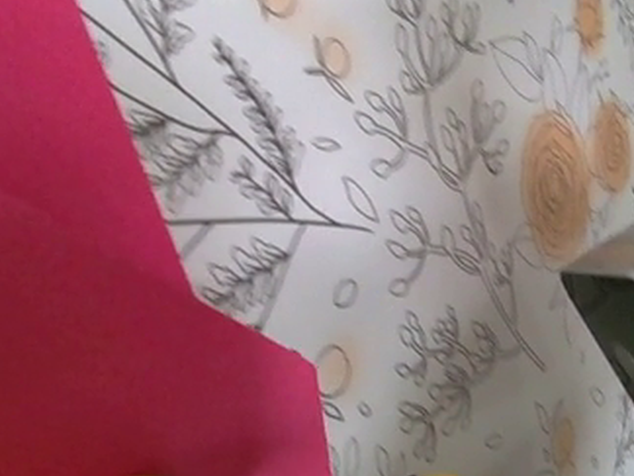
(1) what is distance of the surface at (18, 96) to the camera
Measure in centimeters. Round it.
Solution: 9 cm
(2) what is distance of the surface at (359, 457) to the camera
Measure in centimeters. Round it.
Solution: 14 cm
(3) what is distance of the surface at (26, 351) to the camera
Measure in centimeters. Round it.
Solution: 8 cm
